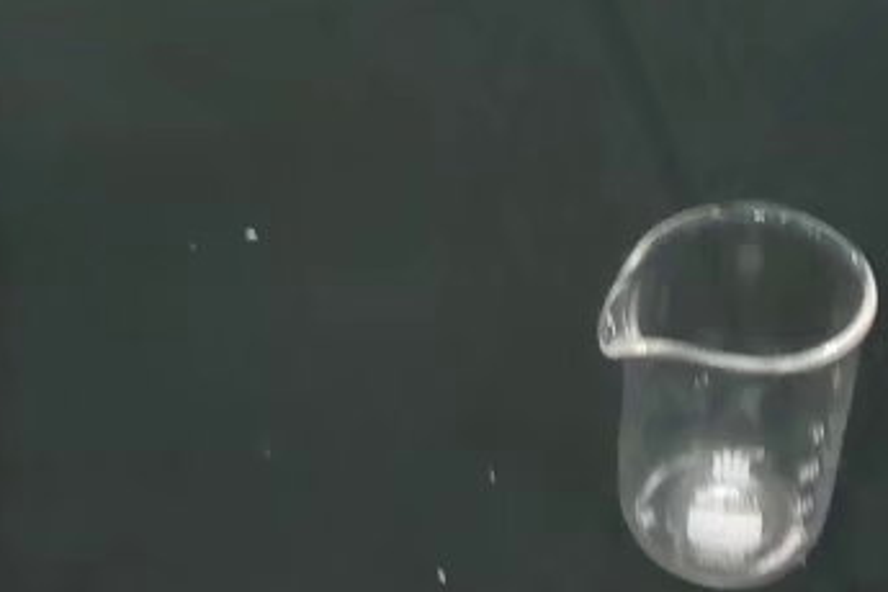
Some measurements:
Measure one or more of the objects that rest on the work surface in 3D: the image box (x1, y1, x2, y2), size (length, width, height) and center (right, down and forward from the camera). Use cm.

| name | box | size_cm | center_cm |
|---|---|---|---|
| clear glass beaker | [597, 203, 878, 587] | [5.3, 5.3, 7.5] | [6.5, 2.3, 36.3] |

